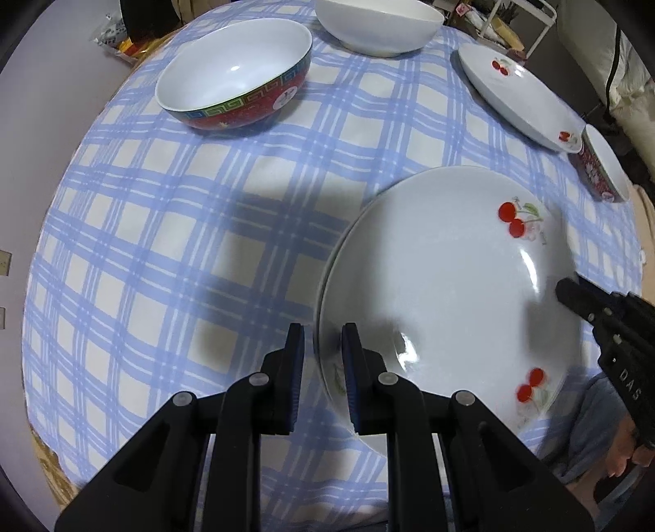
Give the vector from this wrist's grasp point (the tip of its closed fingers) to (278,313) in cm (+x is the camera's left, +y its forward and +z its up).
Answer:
(2.6, 1.4, 0.8)

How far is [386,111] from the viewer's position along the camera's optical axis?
0.540ft

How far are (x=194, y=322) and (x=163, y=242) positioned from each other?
0.193 ft

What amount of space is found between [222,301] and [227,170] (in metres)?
0.09

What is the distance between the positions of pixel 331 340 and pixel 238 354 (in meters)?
0.06

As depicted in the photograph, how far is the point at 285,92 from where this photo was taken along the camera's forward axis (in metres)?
0.12

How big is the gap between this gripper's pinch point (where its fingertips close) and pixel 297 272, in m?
0.04

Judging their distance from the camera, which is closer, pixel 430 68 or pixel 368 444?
pixel 368 444

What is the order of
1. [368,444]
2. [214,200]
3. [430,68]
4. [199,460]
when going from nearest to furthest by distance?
[199,460] < [368,444] < [214,200] < [430,68]

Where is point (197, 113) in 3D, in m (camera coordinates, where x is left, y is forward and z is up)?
(0.070, 0.108, 0.085)

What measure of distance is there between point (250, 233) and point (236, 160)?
5.5 cm

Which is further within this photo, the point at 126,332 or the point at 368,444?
the point at 126,332

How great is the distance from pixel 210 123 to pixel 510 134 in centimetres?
26.1

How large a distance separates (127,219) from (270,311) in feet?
0.44

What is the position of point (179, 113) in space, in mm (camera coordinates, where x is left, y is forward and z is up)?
(84, 108, 88)

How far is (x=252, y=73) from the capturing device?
6.29 inches

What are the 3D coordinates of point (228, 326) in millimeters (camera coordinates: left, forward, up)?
(57, 141, -36)

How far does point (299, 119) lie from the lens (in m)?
0.16

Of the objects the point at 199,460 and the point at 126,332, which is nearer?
the point at 199,460

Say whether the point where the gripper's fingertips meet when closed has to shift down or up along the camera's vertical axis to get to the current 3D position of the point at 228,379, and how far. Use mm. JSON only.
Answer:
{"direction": "down", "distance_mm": 34}

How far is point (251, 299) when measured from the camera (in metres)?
0.14

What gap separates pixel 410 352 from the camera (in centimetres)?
13.5

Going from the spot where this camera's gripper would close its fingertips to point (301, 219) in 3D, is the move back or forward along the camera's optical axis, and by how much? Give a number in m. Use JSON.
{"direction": "forward", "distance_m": 0.023}

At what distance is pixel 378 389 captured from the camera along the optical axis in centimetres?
7.2

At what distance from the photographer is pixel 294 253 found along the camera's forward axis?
15.0 centimetres

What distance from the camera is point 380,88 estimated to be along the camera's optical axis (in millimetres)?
169

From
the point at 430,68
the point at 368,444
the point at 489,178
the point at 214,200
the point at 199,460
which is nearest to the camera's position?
the point at 199,460
